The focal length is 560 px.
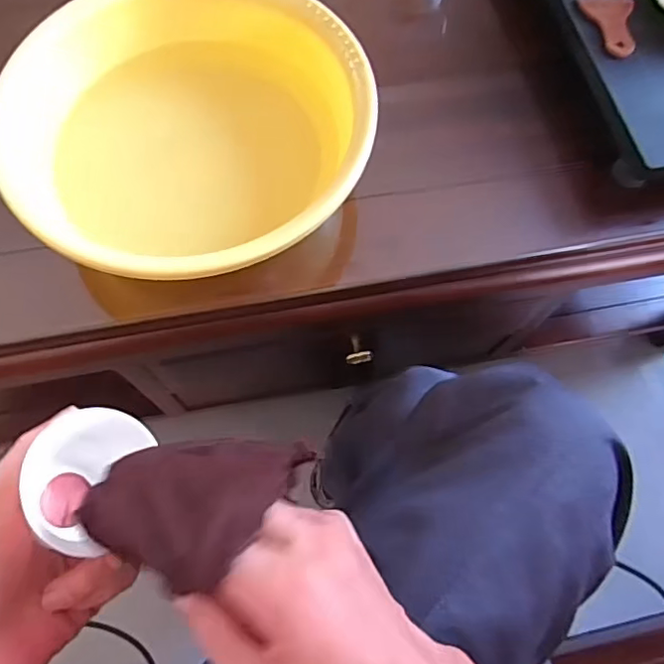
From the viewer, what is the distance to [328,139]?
1.600ft

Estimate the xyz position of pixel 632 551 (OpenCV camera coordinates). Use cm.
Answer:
(55.4, 39.8, 112.8)

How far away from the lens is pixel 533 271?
1.841 feet

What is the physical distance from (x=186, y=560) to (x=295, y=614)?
4.7 cm

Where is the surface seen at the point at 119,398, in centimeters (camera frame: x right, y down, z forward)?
(-29.5, 8.9, 77.1)

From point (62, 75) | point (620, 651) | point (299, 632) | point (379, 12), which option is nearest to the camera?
point (299, 632)

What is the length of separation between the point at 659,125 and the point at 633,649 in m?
0.431

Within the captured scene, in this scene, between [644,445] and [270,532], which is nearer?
[270,532]

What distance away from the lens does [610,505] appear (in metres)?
0.386

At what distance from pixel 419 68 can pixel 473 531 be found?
27.46 inches

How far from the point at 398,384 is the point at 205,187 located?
251 millimetres

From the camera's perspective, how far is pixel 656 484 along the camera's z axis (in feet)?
3.700

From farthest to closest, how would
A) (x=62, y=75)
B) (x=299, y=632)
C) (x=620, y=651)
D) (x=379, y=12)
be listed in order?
(x=379, y=12)
(x=620, y=651)
(x=62, y=75)
(x=299, y=632)

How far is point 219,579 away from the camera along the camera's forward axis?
231mm

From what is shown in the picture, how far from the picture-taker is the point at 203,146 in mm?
502

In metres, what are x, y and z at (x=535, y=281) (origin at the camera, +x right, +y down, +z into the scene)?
(0.205, -0.054, 0.579)

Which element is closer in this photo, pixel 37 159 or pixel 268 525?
pixel 268 525

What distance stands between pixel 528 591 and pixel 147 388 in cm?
45.5

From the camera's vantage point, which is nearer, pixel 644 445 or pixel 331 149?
pixel 331 149

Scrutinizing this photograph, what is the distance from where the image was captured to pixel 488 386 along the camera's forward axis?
0.415 meters

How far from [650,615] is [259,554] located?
0.404 metres

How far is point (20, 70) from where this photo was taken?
1.368ft

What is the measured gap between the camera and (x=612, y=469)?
38.5cm
